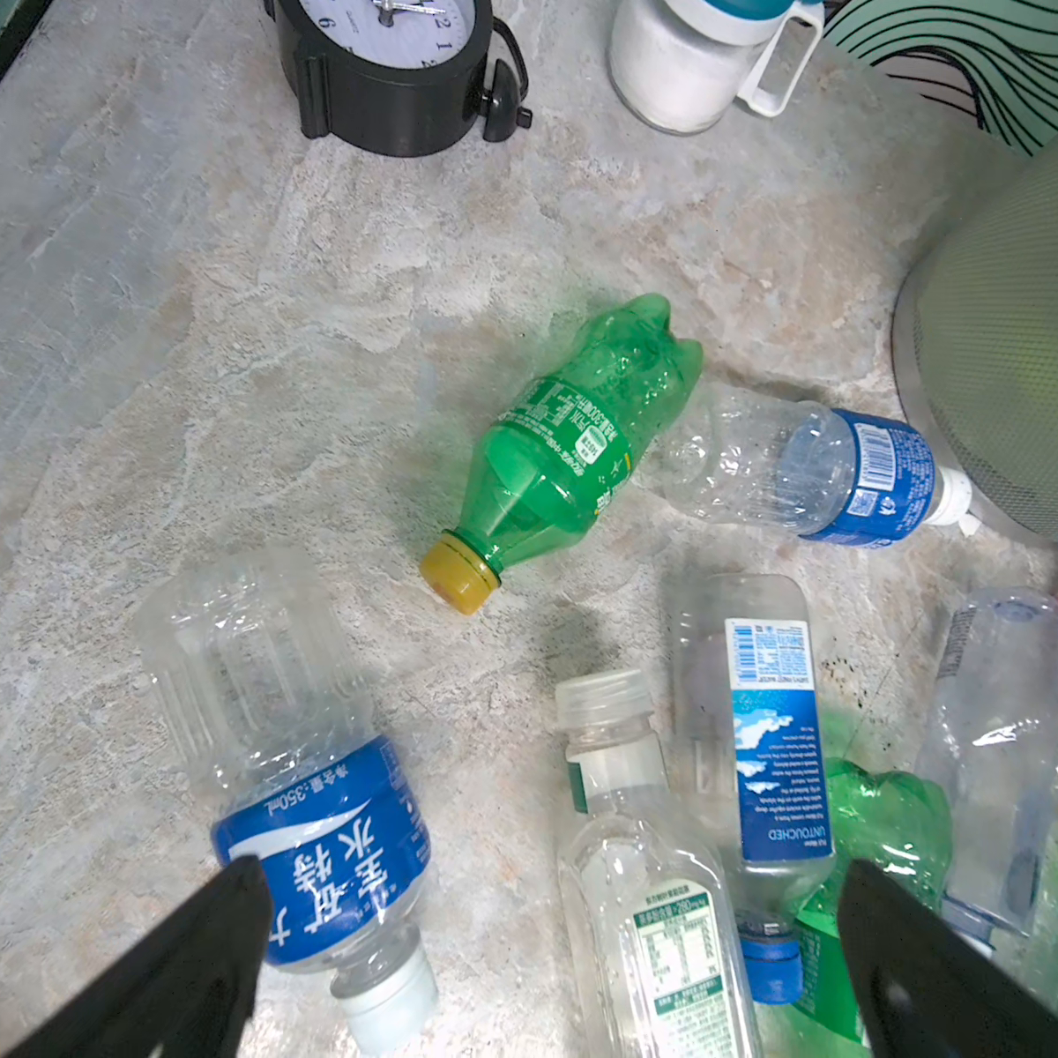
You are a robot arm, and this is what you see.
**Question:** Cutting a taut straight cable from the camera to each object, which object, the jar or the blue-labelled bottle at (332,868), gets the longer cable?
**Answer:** the jar

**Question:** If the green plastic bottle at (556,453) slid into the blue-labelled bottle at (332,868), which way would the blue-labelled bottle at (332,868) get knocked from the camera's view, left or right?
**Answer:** left

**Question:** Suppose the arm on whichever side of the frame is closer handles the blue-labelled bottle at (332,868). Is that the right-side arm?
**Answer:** no

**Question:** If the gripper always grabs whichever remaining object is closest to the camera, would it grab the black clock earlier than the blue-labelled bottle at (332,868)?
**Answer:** no

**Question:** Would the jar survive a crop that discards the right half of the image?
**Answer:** no

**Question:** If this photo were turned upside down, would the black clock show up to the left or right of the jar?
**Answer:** right

